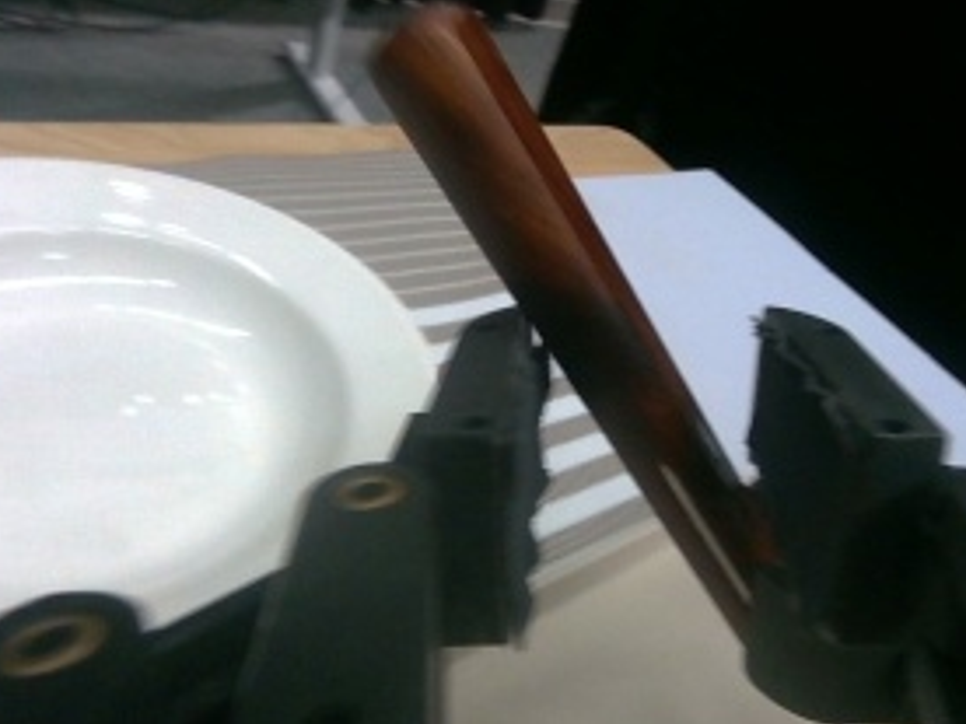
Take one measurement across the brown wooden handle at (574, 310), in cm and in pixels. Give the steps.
Actual size ≈ 9.0 cm
Endpoints: (410, 18), (744, 613)
Size in pixels = √((744 − 410)² + (613 − 18)²) = 682 px
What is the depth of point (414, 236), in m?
0.389
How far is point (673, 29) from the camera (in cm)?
126.9
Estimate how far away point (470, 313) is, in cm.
35.8
